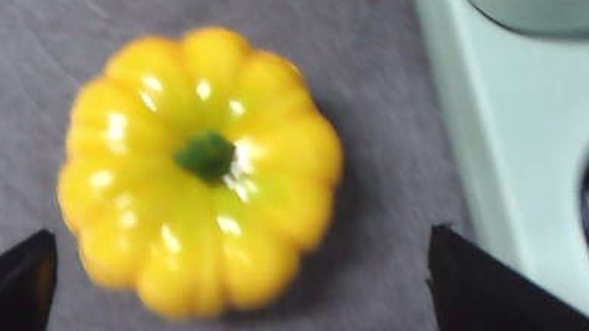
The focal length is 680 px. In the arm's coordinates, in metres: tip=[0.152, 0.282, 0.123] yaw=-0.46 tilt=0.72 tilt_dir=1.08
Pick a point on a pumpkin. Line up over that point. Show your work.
Pumpkin: pixel (202, 166)
Going straight down, the gripper lands at: (239, 271)
Gap right in the picture ≈ -0.011 m
Gap up in the picture ≈ 0.026 m
Picture right, in the arm's axes = (cos(yaw), sin(yaw)) = (cos(-0.46), sin(-0.46)) = (0.896, -0.444)
Picture up, in the arm's axes = (-sin(yaw), cos(yaw)) = (0.444, 0.896)
Move = gap right × picture right + gap up × picture up = -0.011 × (0.896, -0.444) + 0.026 × (0.444, 0.896) = (0.002, 0.028) m
Goal = tip + move = (0.152, 0.282) + (0.002, 0.028) = (0.154, 0.310) m
Length of the move = √(0.002² + 0.028²) = 0.028 m
Lined up before moving (within 0.02 m)? 0.028 ≥ 0.02, so no
